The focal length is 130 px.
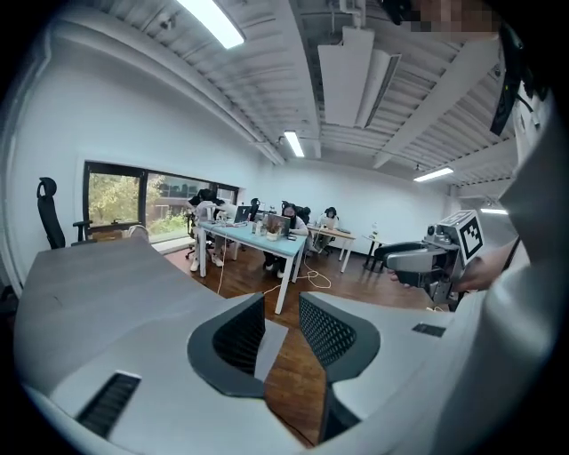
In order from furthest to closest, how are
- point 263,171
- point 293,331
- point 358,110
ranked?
point 263,171, point 358,110, point 293,331

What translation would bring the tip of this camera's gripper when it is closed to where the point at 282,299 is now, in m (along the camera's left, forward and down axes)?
(0.009, 1.142, 0.683)

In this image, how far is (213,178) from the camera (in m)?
2.551

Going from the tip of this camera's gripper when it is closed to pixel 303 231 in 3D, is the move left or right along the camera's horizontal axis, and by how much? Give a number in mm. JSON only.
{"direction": "right", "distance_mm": 281}

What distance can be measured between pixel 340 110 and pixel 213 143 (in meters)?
2.311

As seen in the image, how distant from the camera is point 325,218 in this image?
2997 millimetres

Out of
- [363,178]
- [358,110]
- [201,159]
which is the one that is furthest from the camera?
[363,178]

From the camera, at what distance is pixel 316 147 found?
307.0 centimetres

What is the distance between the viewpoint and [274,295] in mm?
1564

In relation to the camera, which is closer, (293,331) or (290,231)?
(293,331)

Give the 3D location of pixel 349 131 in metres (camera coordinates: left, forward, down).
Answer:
(-1.446, 2.345, -2.060)

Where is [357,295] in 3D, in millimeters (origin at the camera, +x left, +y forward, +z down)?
(-1162, 1781, 1062)

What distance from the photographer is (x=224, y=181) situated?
2.866 metres

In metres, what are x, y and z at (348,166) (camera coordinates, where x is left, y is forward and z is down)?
(-1.917, 3.505, -1.764)

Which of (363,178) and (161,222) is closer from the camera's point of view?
(161,222)

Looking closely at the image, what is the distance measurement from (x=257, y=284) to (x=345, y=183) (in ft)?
11.500

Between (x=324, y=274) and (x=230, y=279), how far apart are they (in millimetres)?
1632

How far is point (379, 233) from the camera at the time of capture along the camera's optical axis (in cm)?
344.3

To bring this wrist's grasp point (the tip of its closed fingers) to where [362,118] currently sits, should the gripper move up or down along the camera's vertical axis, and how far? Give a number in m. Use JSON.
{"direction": "up", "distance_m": 1.658}

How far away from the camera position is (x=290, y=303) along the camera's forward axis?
1466 mm

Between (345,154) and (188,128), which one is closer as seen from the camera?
(188,128)

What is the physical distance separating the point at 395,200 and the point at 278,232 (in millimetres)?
3929

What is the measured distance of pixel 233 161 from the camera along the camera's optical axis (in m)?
2.929

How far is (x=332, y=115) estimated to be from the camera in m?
1.672

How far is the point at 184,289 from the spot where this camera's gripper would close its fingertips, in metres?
0.572

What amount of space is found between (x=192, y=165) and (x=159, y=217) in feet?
3.466

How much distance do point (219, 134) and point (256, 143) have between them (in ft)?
2.624
